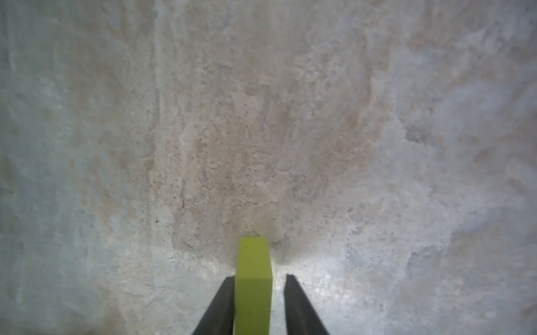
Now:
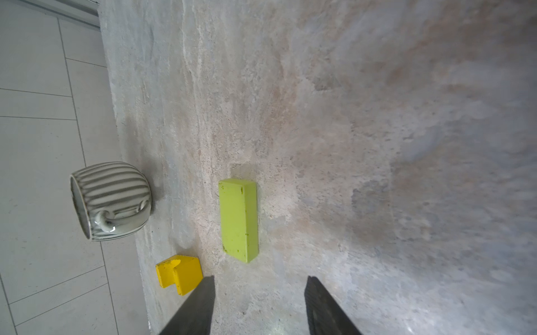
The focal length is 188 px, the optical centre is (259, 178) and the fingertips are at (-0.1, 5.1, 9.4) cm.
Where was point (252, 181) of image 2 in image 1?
[275, 230]
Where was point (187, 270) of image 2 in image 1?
out of view
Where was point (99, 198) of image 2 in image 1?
out of view
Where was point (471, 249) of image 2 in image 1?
[481, 299]
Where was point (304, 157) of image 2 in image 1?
[369, 212]
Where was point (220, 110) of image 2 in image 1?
[231, 106]
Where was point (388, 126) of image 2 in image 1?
[461, 200]
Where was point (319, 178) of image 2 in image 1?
[379, 238]
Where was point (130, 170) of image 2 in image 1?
out of view
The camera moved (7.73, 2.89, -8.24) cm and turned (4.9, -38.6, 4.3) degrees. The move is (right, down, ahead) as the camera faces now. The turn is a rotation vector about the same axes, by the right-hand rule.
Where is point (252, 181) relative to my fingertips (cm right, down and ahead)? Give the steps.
Same point in image 1: (275, 230)
Lens distortion: small
With the camera's turn undone = (275, 230) rotated by (-4.9, 38.6, -4.3) degrees = (449, 265)
Disparity in x = 449 - 252 = 197 px
Pixels from centre = 449 - 259 = 190 px
Depth = (focal length × move right - pixels from centre × move ahead) / disparity = (188 × 7.73 - 190 × (-8.24)) / 197 = (1453.24 - (-1565.6)) / 197 = 3018.84 / 197 = 15.3 cm
Right of the camera = (x - centre x) × depth / focal length = (252 - 259) × 15.3 / 188 = -0.6 cm
Down from the camera = (y - centre y) × depth / focal length = (181 - 178) × 15.3 / 188 = 0.2 cm
Offset = (right, down, depth) - fingertips = (-0.6, 0.2, 15.3) - (-0.1, 5.1, 9.4) = (-0.5, -4.9, 5.9) cm
Between the fingers? no
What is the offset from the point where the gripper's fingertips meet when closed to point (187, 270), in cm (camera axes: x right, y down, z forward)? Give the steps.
Same point in image 1: out of view, so can't triangulate
Estimated depth ≈ 21.2 cm
Right of the camera ≈ -8.1 cm
Down from the camera ≈ 9.7 cm
Offset = (right, down, depth) - fingertips = (-8.1, 9.7, 21.2) - (-0.1, 5.1, 9.4) = (-8.0, 4.6, 11.8) cm
Between the fingers? no
